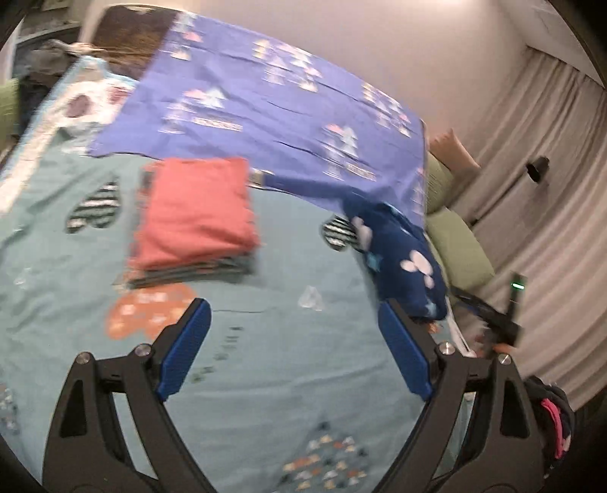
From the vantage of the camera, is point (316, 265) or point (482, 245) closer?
point (316, 265)

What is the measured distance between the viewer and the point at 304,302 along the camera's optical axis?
1.221 ft

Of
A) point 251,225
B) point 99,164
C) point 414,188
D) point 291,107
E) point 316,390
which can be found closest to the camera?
point 316,390

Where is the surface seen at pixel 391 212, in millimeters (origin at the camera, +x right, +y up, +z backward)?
(239, 66, -530)

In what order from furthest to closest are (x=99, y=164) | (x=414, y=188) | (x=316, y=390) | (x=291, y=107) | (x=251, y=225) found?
(x=414, y=188), (x=291, y=107), (x=99, y=164), (x=251, y=225), (x=316, y=390)

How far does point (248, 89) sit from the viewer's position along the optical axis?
77.5cm

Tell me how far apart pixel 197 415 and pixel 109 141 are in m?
0.71

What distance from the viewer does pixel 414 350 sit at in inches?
2.93

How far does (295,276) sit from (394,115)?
1135 mm

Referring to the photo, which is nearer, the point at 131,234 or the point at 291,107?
the point at 131,234

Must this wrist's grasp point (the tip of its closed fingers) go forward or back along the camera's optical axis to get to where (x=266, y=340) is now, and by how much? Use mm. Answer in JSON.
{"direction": "forward", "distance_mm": 167}

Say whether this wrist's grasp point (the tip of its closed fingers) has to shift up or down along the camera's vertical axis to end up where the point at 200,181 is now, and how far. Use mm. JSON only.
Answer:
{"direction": "up", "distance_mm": 139}

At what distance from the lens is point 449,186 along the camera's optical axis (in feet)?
4.25

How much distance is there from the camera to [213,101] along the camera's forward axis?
71.4 cm

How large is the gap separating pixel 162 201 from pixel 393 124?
116.7cm

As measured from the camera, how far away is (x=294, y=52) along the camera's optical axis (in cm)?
83.6

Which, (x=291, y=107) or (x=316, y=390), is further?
(x=291, y=107)

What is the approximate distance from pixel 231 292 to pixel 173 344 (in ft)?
0.85

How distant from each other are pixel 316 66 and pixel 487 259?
4.416ft

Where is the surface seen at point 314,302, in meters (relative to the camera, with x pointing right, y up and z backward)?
(0.035, -0.106, -0.380)

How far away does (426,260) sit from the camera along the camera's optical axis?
1.479ft

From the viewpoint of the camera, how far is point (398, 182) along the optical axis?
102.6 cm

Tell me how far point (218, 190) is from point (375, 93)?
3.629ft

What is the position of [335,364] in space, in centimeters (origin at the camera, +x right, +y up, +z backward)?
(6.5, -19.0, -31.5)

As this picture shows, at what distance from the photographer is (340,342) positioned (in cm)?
34.7

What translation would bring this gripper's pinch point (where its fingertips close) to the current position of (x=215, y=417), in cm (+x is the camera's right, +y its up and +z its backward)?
(-9.0, -17.2, -6.9)

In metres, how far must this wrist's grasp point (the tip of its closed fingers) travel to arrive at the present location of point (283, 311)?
0.23
